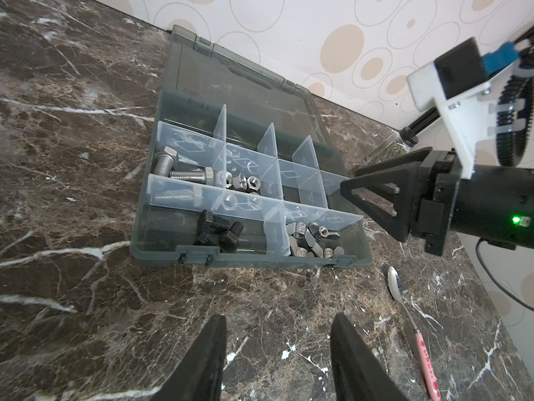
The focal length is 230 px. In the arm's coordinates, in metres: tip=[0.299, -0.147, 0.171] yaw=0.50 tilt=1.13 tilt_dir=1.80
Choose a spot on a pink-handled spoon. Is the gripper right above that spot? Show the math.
Pink-handled spoon: at (425, 360)
Spot straight below the gripper: (189, 348)
Gap right in the picture ≈ 0.341 m
Gap up in the picture ≈ -0.011 m
Picture right, in the arm's axes = (cos(yaw), sin(yaw)) = (cos(0.50), sin(0.50)) = (0.878, 0.479)
Picture up, in the arm's axes = (-sin(yaw), cos(yaw)) = (-0.479, 0.878)
Move = gap right * picture right + gap up * picture up = 0.341 * (0.878, 0.479) + (-0.011) * (-0.479, 0.878) = (0.305, 0.154) m
New position = tip + move = (0.299, -0.147) + (0.305, 0.154) = (0.604, 0.007) m
Length of the move = sqrt(0.305^2 + 0.154^2) = 0.342 m
Lined up (within 0.02 m)? 0.342 >= 0.02, so no
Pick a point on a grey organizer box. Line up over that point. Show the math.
Grey organizer box: at (237, 258)
Spot straight below the gripper: (189, 348)
Gap right in the picture ≈ 0.020 m
Gap up in the picture ≈ 0.070 m
Picture right, in the arm's axes = (cos(yaw), sin(yaw)) = (cos(0.50), sin(0.50)) = (0.878, 0.479)
Picture up, in the arm's axes = (-sin(yaw), cos(yaw)) = (-0.479, 0.878)
Move = gap right * picture right + gap up * picture up = 0.020 * (0.878, 0.479) + 0.070 * (-0.479, 0.878) = (-0.016, 0.071) m
New position = tip + move = (0.299, -0.147) + (-0.016, 0.071) = (0.283, -0.076) m
Length of the move = sqrt((-0.016)^2 + 0.071^2) = 0.073 m
Lined up already (within 0.02 m)? 0.073 >= 0.02, so no
